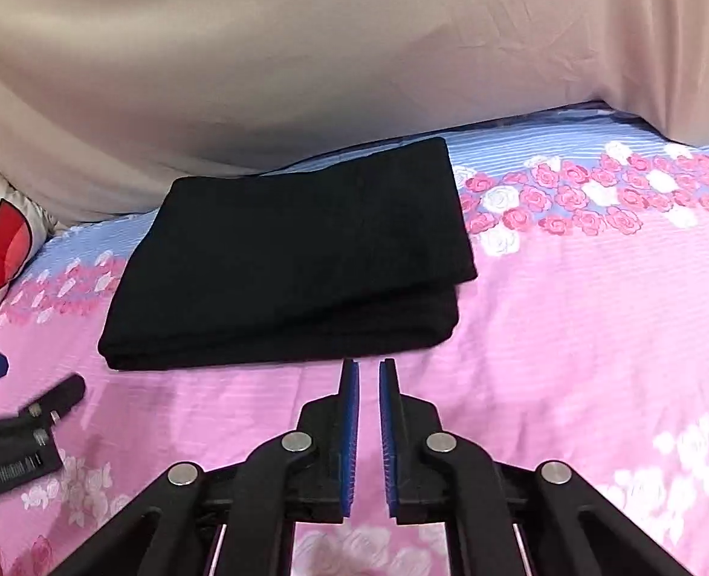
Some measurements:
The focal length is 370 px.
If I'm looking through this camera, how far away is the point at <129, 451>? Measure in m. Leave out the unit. 0.215
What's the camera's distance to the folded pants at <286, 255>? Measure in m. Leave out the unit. 0.240
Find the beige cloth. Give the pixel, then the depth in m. <310, 31>, 0.238 m
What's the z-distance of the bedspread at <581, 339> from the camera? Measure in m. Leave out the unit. 0.196
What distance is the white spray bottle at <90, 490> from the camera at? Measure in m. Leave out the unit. not in view
